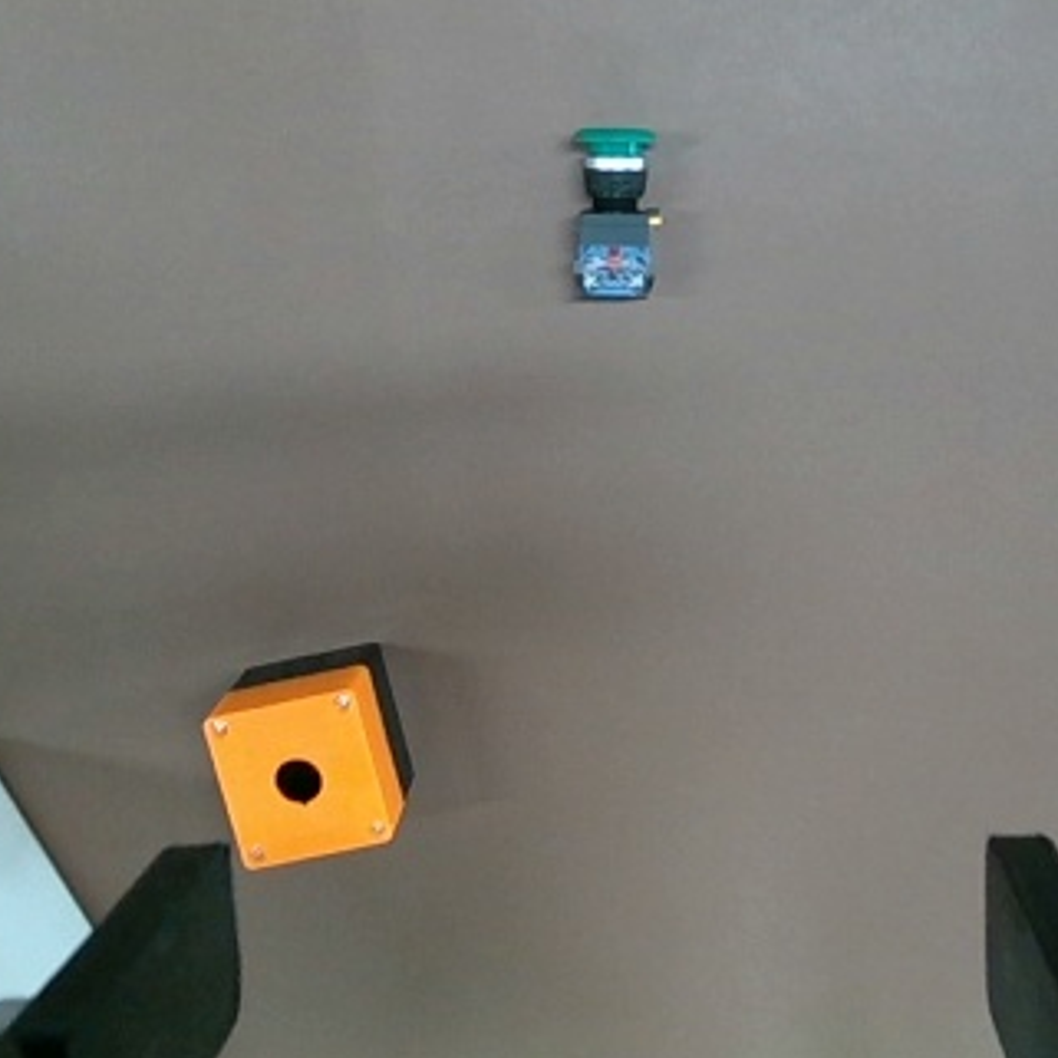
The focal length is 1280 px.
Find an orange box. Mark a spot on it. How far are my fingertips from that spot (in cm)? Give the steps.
Where the fingertips would meet: at (612, 861), depth ≈ 16.4 cm
Orange box: at (311, 756), depth ≈ 59.1 cm
Forward = object depth − fingertip depth = 59.1 − 16.4 = 42.7 cm
Right of the fingertips ≈ -16.8 cm
Down from the fingertips ≈ 10.7 cm
Distance = √(forward² + right² + down²) = √(42.7² + (-16.8)² + 10.7²) = 47.1 cm
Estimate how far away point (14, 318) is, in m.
0.609
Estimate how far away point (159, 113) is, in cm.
59.5
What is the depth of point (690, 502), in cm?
63.8
